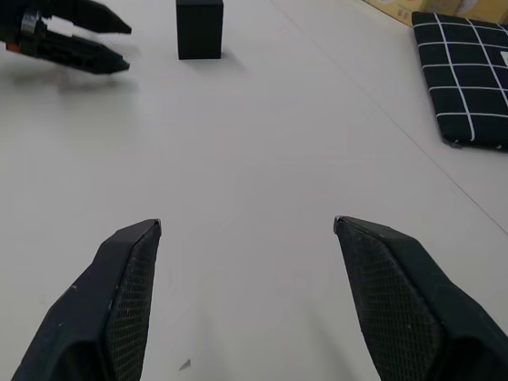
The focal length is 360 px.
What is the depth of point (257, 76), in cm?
37.7
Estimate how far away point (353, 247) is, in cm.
9.2
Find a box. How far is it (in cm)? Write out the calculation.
Location: (200, 27)
Edge pixels: (176, 27), (222, 27)
Apparent span = 222 − 176 = 46 px
Real span ≈ 4.6 cm
Distance = focal length × real span / apparent span = 360 × 4.6 / 46 = 36.0 cm
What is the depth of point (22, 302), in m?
0.203
